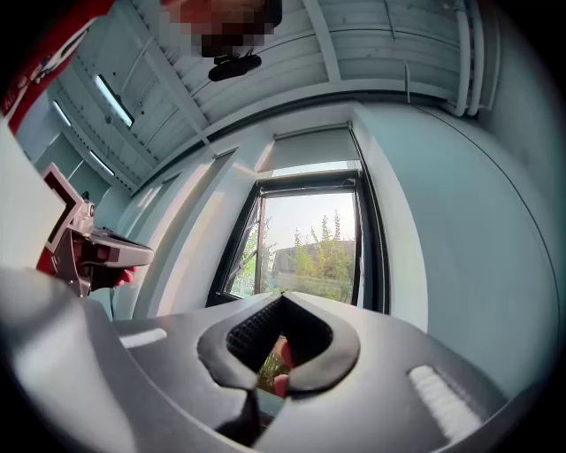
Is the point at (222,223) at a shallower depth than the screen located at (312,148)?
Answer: Yep.
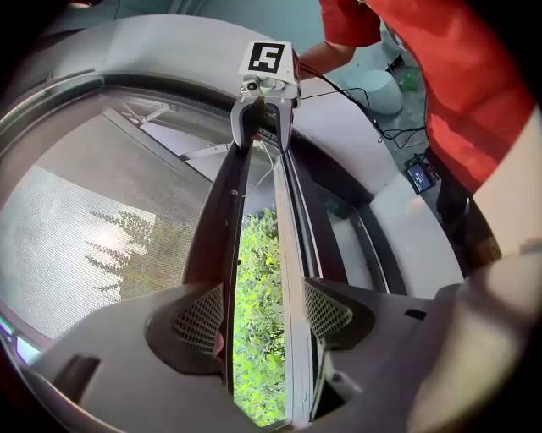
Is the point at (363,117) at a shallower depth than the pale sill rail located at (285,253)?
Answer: Nope.
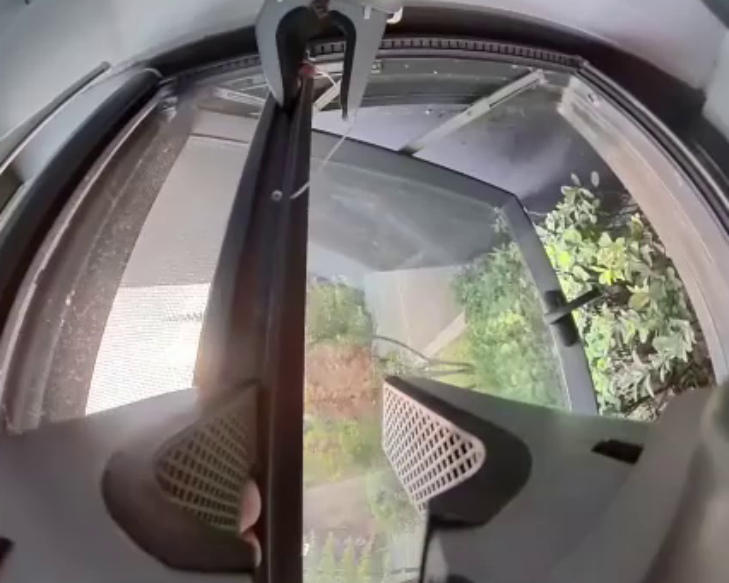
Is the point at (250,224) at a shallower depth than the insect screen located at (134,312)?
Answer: Yep.
